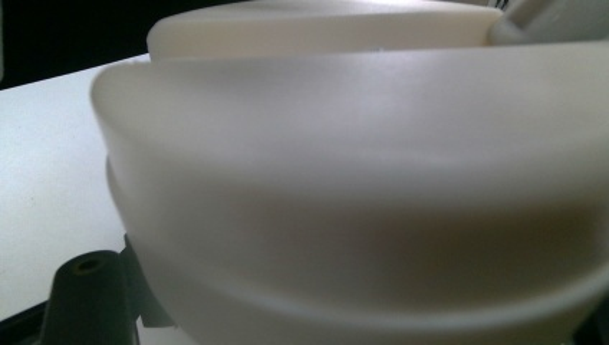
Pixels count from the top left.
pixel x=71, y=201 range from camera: 0.19 meters
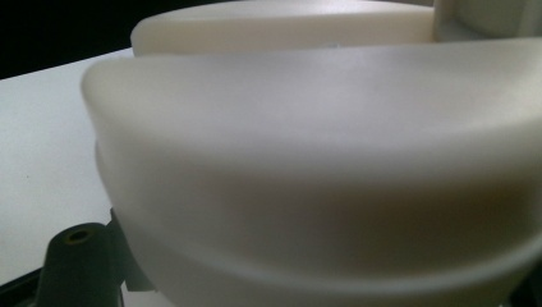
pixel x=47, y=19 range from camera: 0.56 meters
